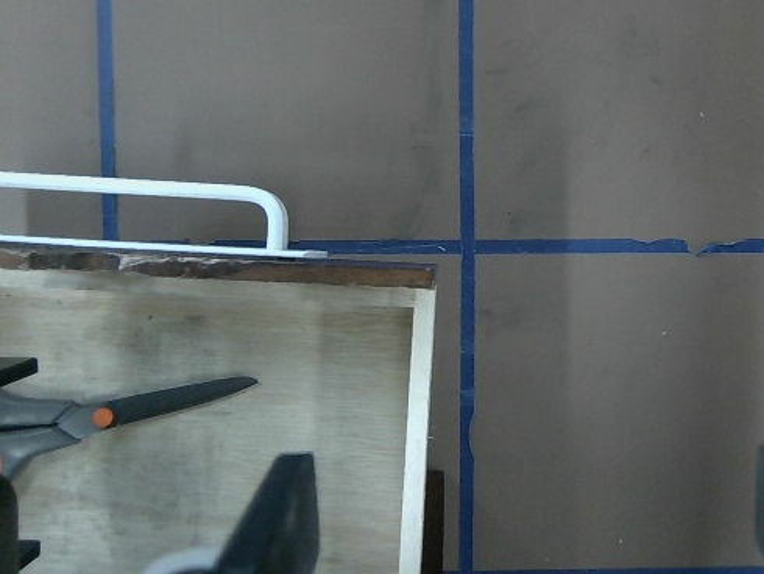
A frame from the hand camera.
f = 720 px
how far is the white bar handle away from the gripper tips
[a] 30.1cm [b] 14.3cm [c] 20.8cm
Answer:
a
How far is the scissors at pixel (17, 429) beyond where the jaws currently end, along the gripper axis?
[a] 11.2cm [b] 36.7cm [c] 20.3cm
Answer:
c
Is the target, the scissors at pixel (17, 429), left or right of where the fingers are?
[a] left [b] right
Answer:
a
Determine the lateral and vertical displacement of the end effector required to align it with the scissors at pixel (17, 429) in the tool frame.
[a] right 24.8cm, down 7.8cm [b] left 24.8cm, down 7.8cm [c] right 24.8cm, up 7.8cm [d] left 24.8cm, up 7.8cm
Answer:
b
